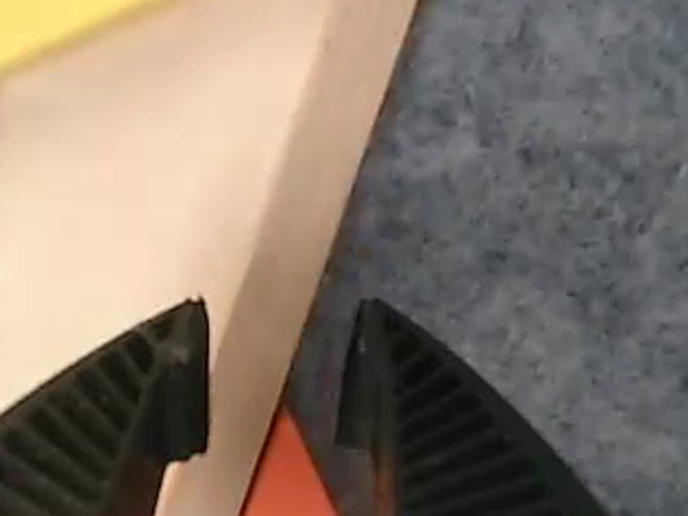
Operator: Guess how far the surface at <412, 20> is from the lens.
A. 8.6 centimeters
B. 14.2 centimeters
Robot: B. 14.2 centimeters
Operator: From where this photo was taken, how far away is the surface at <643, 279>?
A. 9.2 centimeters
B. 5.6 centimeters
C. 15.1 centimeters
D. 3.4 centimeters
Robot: C. 15.1 centimeters
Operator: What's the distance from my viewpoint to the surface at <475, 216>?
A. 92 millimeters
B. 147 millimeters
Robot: B. 147 millimeters
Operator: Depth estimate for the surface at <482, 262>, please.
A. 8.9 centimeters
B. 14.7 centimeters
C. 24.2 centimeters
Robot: B. 14.7 centimeters
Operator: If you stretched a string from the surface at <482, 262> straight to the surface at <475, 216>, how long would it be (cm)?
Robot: 0.7 centimeters
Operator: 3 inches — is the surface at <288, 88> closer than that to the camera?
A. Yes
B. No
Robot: B. No
